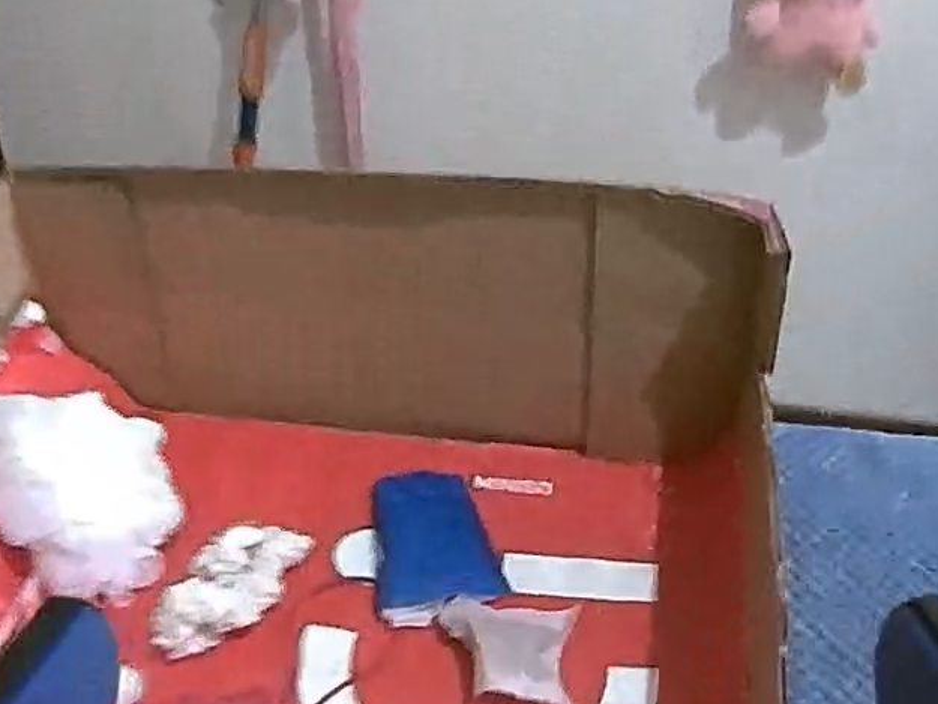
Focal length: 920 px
### Should a planner that only sees the right half of the picture be able to grasp the cream scrunchie at (230,583)?
No

### Suppose the image is rotated so its left edge becomes the top edge. Would the cream scrunchie at (230,583) be below or above the blue sponge at (434,538)?
Above

